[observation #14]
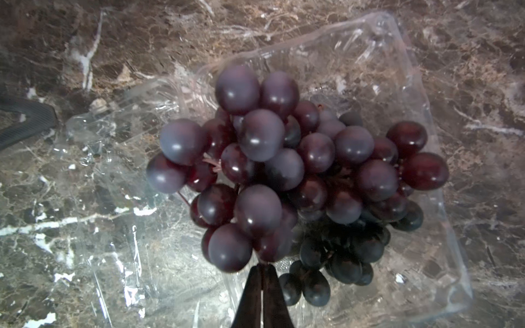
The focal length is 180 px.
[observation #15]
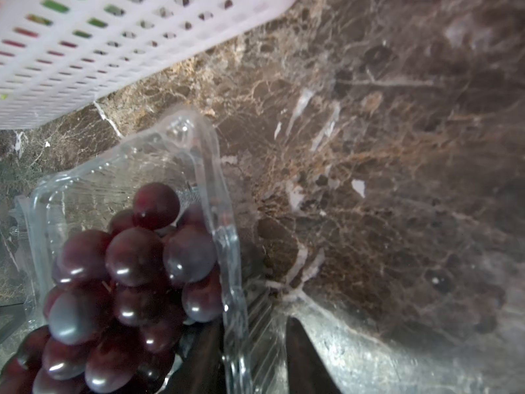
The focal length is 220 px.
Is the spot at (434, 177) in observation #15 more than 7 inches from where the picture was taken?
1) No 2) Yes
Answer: 1)
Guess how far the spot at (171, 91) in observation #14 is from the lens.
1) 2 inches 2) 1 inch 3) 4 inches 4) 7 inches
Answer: 4)
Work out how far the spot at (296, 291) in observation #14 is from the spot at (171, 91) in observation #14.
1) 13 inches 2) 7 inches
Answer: 2)
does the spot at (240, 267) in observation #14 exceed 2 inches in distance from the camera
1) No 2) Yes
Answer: 2)
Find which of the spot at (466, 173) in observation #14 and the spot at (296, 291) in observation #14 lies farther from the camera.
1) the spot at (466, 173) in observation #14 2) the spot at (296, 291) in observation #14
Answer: 1)
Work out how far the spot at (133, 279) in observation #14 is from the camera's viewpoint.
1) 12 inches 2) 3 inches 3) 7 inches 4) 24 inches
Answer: 3)
